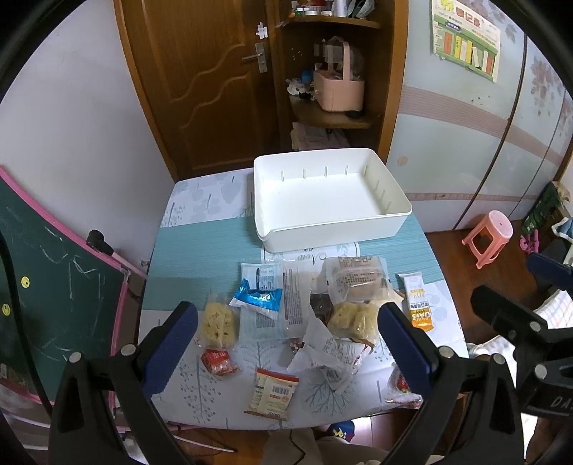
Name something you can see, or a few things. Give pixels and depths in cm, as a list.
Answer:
- leaf-print cloth (201,200): 59.8 cm
- storage bin (333,229): 39.5 cm

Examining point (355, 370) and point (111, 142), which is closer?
point (355, 370)

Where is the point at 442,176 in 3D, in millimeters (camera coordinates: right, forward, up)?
(773, 850, 321)

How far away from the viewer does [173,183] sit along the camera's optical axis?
1.489 m

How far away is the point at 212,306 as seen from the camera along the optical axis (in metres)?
0.395

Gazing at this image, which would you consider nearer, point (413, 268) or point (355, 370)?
point (355, 370)

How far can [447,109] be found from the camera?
556mm

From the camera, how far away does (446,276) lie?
105.6cm

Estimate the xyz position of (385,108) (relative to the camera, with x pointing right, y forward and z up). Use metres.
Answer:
(0.333, 0.582, 0.445)

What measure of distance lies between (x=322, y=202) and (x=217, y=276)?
0.309 meters

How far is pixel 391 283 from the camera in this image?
1.352 ft

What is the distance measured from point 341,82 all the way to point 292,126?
59.4cm

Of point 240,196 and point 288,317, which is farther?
point 240,196

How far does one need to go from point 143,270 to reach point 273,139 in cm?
116.0

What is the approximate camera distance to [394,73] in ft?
1.542

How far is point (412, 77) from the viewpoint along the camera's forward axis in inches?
19.04

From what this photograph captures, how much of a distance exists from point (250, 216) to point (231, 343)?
1.019ft

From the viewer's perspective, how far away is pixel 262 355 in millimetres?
360
